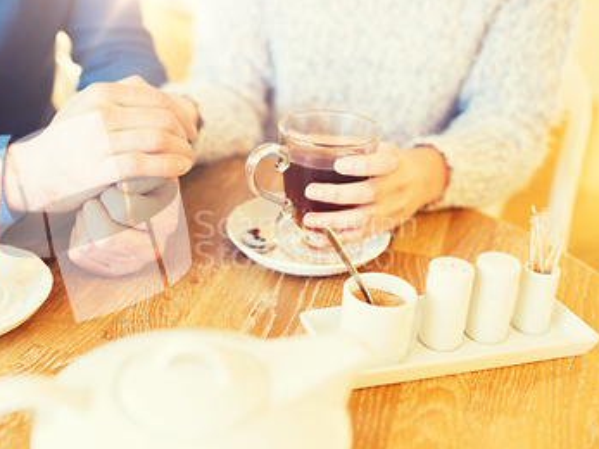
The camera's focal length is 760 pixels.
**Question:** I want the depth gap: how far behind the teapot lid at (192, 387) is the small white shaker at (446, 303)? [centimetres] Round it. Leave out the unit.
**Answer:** 17

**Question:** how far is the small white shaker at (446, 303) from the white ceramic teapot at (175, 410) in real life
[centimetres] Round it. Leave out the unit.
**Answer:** 26

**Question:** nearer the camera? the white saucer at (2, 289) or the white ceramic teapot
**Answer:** white ceramic teapot

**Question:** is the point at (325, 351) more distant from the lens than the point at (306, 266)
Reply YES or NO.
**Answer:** NO

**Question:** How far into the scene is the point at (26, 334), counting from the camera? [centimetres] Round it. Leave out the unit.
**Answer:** 59

